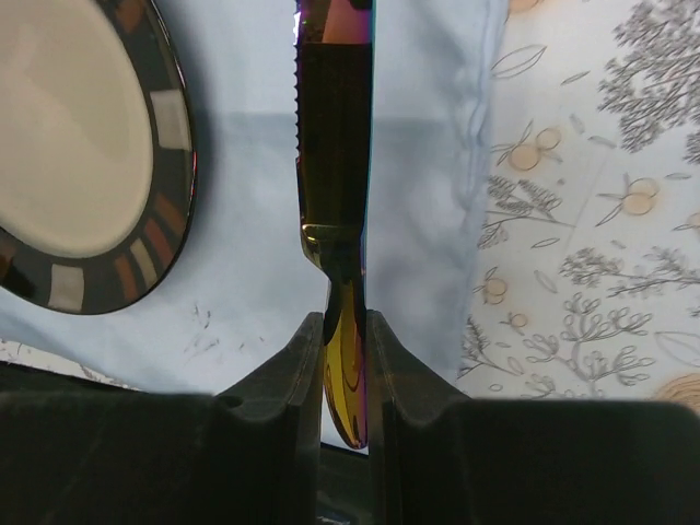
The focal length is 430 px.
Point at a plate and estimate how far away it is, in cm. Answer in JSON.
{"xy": [98, 170], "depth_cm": 22.9}
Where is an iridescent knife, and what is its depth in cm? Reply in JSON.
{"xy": [334, 30], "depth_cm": 9.9}
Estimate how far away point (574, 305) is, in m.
0.193
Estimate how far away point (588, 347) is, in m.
0.198
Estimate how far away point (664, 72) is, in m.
0.151
